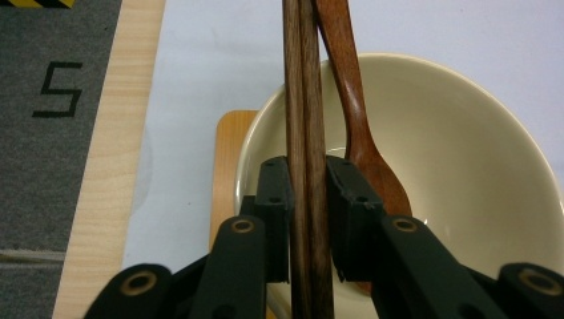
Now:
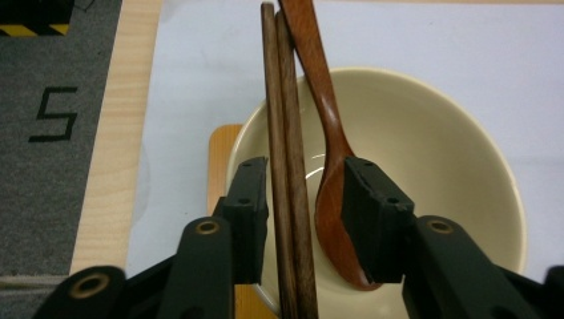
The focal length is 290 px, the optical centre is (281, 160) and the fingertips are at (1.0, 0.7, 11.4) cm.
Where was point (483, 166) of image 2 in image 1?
[521, 169]
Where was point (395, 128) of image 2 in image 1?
[423, 123]
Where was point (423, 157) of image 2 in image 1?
[452, 156]
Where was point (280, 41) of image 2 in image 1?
[302, 19]
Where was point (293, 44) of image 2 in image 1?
[318, 23]
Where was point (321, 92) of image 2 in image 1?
[346, 79]
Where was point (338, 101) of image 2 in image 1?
[364, 91]
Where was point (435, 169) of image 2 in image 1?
[464, 170]
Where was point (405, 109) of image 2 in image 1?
[435, 103]
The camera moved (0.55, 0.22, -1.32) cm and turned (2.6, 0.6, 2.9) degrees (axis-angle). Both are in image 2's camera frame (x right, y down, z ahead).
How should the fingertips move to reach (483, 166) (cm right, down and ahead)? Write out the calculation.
Same point in image 1: (521, 169)
Lens distortion: small
With the camera's turn undone = (521, 169) rotated by (-2.6, -0.6, -2.9) degrees = (517, 170)
Shift in x = 517 - 483 = 34 px
Pixels from centre = 517 - 281 = 236 px
Depth = (focal length · move right - pixels from centre · move ahead) / shift = (290 · 0.55 - 236 · (-1.32)) / 34 = (159.5 - (-311.52)) / 34 = 471.02 / 34 = 13.9 cm
Right of the camera = (x - centre x) · depth / focal length = (483 - 281) · 13.9 / 290 = 9.7 cm
Down from the camera = (y - centre y) · depth / focal length = (166 - 160) · 13.9 / 290 = 0.3 cm
From the fingertips = (right, down, depth) - fingertips = (9.7, 0.3, 13.9) - (1.0, 0.7, 11.4) = (8.7, -0.4, 2.5) cm
Would the fingertips close on that exact spot? no
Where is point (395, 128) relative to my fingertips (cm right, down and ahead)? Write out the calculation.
Same point in image 1: (423, 123)
Lens distortion: small
With the camera's turn undone = (423, 123) rotated by (-2.6, -0.6, -2.9) degrees = (417, 129)
Shift in x = 417 - 395 = 22 px
Pixels from centre = 417 - 281 = 136 px
Depth = (focal length · move right - pixels from centre · move ahead) / shift = (290 · 0.55 - 136 · (-1.32)) / 22 = (159.5 - (-179.52)) / 22 = 339.02 / 22 = 15.4 cm
Right of the camera = (x - centre x) · depth / focal length = (395 - 281) · 15.4 / 290 = 6.1 cm
Down from the camera = (y - centre y) · depth / focal length = (128 - 160) · 15.4 / 290 = -1.7 cm
From the fingertips = (right, down, depth) - fingertips = (6.1, -1.7, 15.4) - (1.0, 0.7, 11.4) = (5.1, -2.4, 4.0) cm
Would the fingertips close on that exact spot? no
